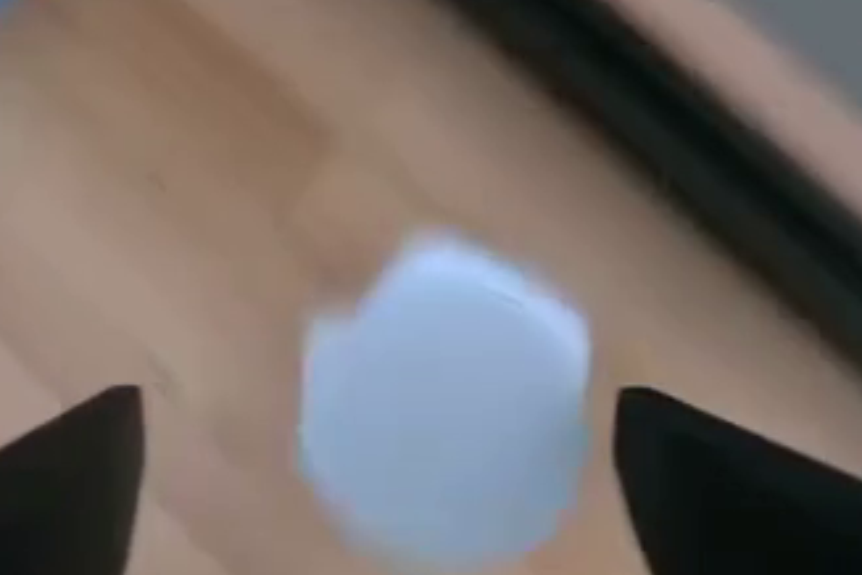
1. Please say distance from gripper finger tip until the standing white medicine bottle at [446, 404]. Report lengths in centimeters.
1 cm
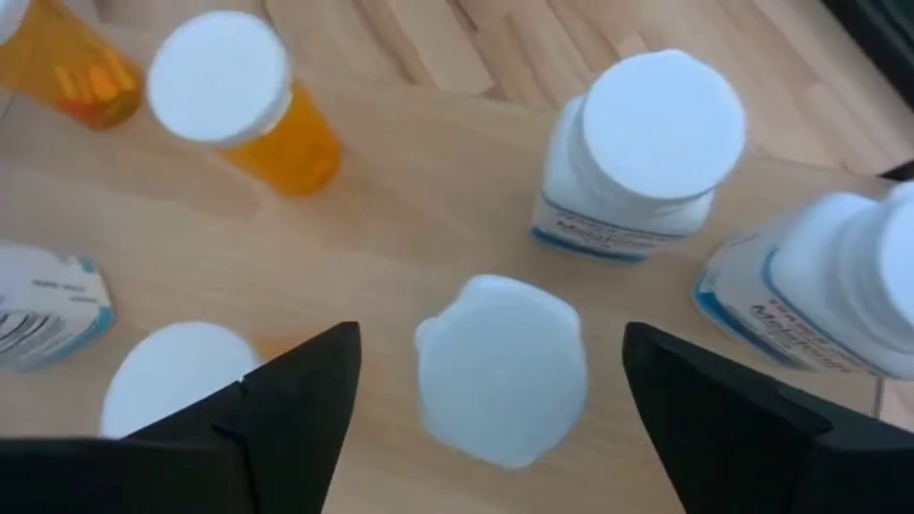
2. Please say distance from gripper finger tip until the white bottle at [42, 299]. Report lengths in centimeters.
18 cm
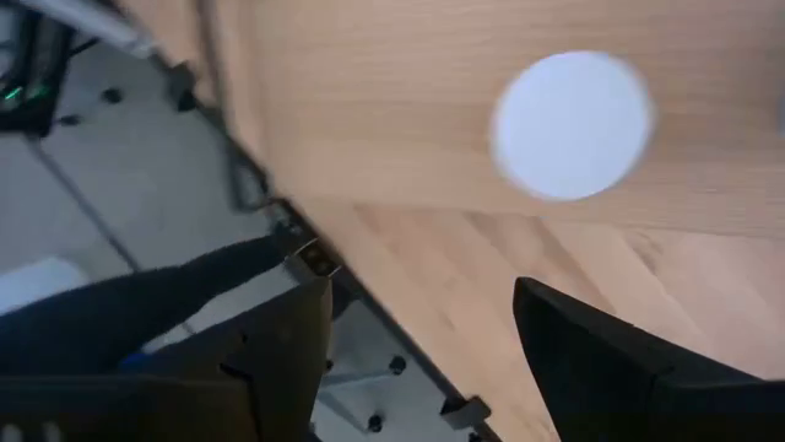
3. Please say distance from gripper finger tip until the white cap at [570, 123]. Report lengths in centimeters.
7 cm
